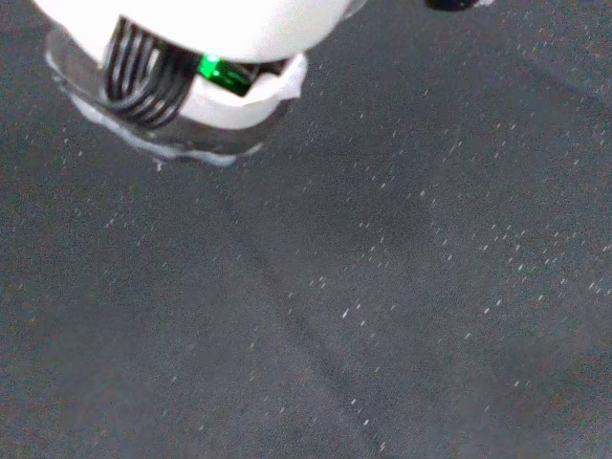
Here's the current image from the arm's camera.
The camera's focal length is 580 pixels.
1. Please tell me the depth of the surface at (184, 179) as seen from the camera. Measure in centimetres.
28.4 centimetres
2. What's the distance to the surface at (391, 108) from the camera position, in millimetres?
322 millimetres
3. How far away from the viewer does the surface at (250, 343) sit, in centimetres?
21.2 centimetres
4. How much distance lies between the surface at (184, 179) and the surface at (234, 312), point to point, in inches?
3.5 inches
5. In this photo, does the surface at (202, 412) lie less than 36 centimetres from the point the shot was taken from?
yes
